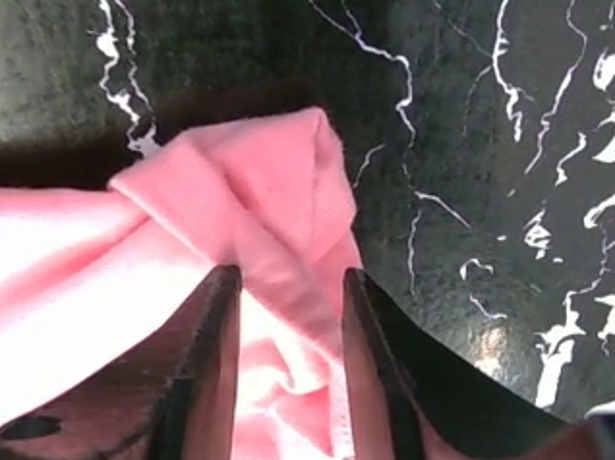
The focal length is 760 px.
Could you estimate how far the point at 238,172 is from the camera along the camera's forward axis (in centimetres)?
15.3

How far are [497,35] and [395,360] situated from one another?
0.285 feet

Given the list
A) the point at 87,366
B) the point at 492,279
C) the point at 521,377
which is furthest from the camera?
the point at 521,377

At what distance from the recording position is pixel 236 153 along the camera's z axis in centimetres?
15.2

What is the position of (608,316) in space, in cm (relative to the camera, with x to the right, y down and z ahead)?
(8.0, 2.3, 20.4)

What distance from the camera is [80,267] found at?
0.524 feet

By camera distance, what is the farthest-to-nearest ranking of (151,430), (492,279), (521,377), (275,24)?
(521,377) > (492,279) > (275,24) > (151,430)

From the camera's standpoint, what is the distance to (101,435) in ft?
0.24

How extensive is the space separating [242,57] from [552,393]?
0.438 ft

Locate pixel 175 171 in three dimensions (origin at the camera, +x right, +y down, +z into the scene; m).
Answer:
(-0.026, -0.012, 0.150)

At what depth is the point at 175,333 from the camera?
0.11 meters

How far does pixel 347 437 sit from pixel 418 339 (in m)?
0.09

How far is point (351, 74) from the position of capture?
157 mm

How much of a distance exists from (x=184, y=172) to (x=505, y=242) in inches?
3.25

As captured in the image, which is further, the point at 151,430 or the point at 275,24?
the point at 275,24

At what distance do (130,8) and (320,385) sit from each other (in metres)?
0.09

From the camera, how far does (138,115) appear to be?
0.15 metres

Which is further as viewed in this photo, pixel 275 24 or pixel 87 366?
pixel 87 366

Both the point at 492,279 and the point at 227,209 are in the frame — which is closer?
the point at 227,209

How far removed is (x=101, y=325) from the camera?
0.16 m

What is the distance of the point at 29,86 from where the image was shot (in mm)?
149

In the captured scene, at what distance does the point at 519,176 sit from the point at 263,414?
0.273 feet

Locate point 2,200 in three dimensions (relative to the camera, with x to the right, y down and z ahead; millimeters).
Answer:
(-62, -6, 152)
